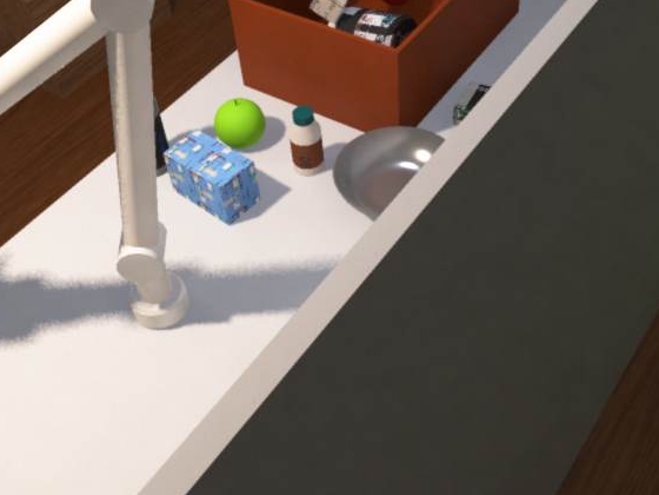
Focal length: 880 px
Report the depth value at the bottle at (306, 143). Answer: approx. 4.1 ft
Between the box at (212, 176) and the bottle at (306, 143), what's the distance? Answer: approx. 0.5 ft
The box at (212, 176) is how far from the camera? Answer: approx. 3.9 ft
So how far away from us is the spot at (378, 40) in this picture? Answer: approx. 4.3 ft
